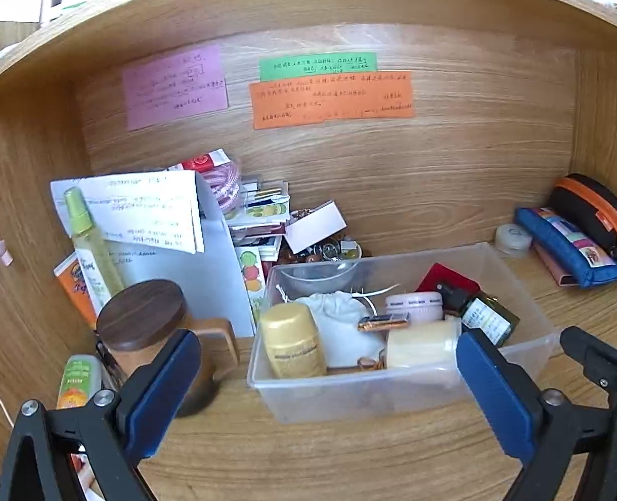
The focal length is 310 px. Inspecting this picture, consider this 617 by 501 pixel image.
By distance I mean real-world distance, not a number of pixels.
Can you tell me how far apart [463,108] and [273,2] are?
0.962 ft

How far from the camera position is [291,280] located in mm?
359

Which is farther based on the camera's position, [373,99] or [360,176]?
[360,176]

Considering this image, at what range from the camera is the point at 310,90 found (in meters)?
0.353

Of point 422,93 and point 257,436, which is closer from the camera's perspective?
point 257,436

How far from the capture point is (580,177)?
0.338 meters

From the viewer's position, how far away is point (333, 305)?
331 mm

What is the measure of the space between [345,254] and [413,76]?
0.255 metres

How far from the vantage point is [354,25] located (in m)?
0.306

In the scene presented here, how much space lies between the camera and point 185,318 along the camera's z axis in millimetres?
246

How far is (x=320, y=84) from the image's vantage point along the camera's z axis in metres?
0.349

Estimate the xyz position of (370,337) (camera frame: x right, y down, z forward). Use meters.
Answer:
(0.059, 0.085, 0.290)

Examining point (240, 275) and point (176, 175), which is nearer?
point (176, 175)

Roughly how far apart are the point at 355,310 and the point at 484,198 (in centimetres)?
29.2

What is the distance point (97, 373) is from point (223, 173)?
10.85 inches

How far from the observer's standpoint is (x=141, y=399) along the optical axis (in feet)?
0.228

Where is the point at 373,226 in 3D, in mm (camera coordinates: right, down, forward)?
(96, -36, 449)

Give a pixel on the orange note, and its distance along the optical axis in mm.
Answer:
(332, 99), 360 mm
